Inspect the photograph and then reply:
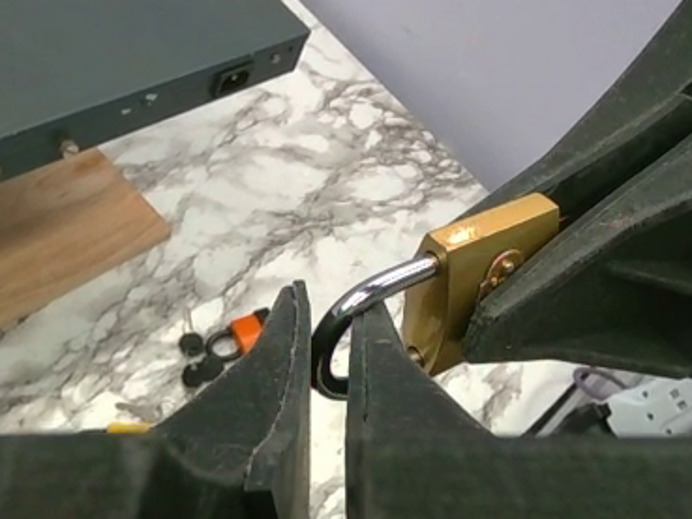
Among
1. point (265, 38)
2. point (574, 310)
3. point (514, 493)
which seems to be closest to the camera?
point (514, 493)

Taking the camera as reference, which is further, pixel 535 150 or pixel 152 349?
pixel 535 150

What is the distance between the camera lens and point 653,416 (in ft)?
1.961

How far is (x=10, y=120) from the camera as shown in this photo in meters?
0.408

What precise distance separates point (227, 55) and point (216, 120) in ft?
1.323

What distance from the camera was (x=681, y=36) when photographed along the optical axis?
172 millimetres

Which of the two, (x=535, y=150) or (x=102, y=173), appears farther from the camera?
(x=535, y=150)

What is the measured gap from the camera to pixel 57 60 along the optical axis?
17.42 inches

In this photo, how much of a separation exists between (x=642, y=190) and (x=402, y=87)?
938 mm

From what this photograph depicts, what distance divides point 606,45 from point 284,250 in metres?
0.437

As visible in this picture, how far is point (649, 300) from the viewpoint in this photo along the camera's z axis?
0.180m

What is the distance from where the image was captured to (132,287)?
2.392 feet

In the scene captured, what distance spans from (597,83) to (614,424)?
0.422 meters

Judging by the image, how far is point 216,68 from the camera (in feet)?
1.615

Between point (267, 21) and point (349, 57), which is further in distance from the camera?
point (349, 57)

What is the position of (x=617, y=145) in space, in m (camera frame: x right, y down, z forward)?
(0.063, -0.026, 0.166)

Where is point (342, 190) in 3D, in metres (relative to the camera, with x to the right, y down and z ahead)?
(-0.004, -0.086, 0.897)

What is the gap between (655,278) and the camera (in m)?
0.166

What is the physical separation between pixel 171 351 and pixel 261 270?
13.5 cm

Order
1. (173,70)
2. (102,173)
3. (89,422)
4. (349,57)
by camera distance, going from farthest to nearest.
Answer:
(349,57)
(102,173)
(89,422)
(173,70)

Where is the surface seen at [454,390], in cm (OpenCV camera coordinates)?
(11.6, 13.8, 78.3)

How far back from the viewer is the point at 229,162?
0.862 m

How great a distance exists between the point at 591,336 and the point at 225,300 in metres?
0.608
